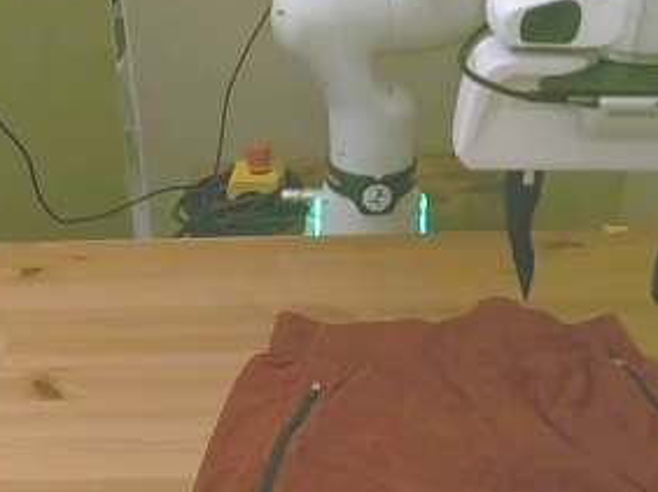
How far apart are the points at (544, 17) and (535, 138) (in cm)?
7.6
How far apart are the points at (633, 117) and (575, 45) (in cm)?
6.1
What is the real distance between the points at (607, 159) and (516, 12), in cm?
11.3
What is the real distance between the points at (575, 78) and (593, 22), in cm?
4.3
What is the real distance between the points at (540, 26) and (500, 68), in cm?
3.2
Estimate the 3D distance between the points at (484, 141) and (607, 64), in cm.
7.9
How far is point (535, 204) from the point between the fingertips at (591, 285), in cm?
8.0
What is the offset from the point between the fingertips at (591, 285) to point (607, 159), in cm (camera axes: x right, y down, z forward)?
-1.5, -7.4, -6.4
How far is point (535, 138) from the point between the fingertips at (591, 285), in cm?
12.4
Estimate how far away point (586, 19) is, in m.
0.496
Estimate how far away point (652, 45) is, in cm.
49.2
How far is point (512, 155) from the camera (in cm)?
55.9
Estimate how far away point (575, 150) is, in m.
0.552
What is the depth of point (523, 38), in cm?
50.9
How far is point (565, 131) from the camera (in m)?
0.547
